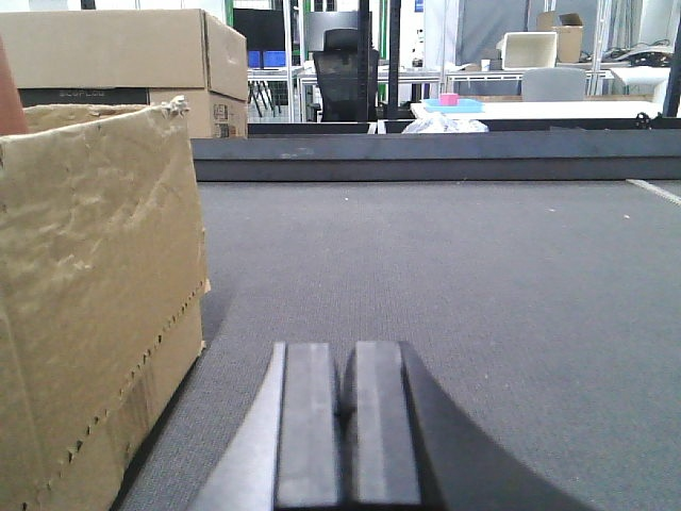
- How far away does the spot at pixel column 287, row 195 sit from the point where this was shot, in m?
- About 0.920 m from the camera.
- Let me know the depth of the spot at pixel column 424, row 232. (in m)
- Depth: 0.695 m.
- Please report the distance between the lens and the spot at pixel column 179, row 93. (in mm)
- The camera is 927 mm from the spot at pixel column 179, row 93.
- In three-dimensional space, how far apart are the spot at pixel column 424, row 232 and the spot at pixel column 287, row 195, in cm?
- Just about 31.2 cm.
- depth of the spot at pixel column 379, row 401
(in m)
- Its depth is about 0.091 m.
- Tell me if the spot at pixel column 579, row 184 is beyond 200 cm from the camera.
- no
